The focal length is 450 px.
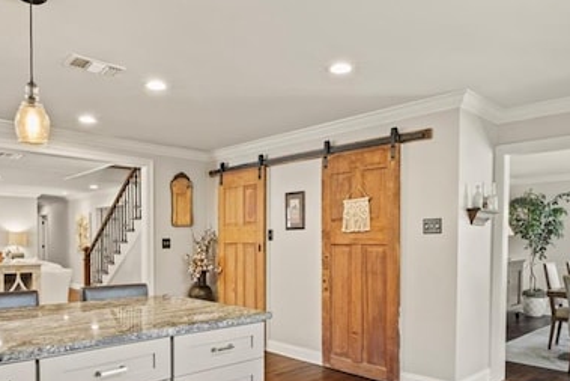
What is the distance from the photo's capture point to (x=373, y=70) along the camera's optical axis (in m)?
3.19

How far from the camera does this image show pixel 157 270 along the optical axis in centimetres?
527

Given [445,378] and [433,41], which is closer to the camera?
[433,41]

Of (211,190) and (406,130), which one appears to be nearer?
(406,130)

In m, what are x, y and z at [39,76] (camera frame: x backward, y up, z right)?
(-3.12, 0.78, -1.70)

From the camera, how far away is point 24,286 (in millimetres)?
6759

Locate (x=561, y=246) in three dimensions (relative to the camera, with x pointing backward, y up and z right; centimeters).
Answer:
(-837, -104, 494)

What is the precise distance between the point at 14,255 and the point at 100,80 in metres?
7.66

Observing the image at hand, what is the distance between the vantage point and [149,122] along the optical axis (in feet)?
14.6

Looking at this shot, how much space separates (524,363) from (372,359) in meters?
1.83

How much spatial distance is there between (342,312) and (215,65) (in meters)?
2.64

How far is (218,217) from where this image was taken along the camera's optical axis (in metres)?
5.81

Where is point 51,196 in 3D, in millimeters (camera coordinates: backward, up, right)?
(-12182, -187, -6456)

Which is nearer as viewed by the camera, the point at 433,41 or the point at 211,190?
the point at 433,41

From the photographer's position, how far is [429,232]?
389cm

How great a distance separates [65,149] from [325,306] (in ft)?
10.4

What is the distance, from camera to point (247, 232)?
541 cm

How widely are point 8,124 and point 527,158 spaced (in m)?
6.67

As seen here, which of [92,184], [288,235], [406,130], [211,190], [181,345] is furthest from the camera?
[92,184]

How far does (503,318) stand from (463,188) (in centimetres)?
132

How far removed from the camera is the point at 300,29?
8.40 ft

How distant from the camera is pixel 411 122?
4065 millimetres

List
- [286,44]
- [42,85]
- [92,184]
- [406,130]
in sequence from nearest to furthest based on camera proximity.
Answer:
[286,44]
[42,85]
[406,130]
[92,184]
